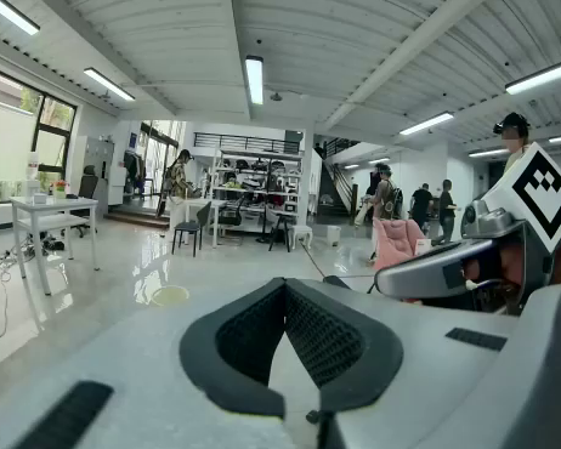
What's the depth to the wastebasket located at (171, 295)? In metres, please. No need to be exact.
1.3m.
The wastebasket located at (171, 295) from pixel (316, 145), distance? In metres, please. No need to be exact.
4.9m.
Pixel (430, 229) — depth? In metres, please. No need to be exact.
4.2m.
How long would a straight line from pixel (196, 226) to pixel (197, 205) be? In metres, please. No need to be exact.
0.5m.
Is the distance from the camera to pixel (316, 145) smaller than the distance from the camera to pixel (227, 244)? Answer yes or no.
No.
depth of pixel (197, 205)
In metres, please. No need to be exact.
2.9m.
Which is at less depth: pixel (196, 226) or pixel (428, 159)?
Pixel (196, 226).
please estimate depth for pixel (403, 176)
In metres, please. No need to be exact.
5.0m.
